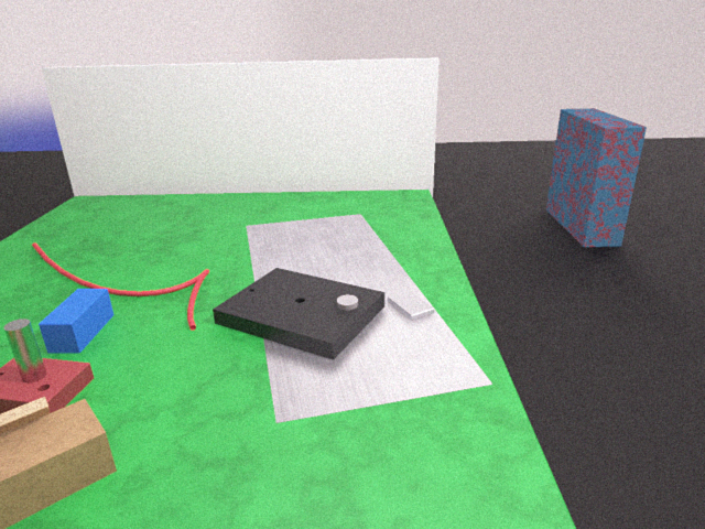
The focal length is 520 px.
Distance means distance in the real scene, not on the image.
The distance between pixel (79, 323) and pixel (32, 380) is 85 millimetres.
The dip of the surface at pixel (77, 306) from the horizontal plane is 1 deg.
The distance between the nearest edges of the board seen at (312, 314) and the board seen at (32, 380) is 135 millimetres.
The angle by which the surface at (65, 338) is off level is 90 deg.
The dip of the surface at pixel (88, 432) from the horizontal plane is 1 deg.
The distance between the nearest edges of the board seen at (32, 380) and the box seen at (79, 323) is 30 millimetres.
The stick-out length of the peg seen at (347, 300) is 6 millimetres.
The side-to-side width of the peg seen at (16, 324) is 20 millimetres.
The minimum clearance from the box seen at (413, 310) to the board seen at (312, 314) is 8 millimetres.
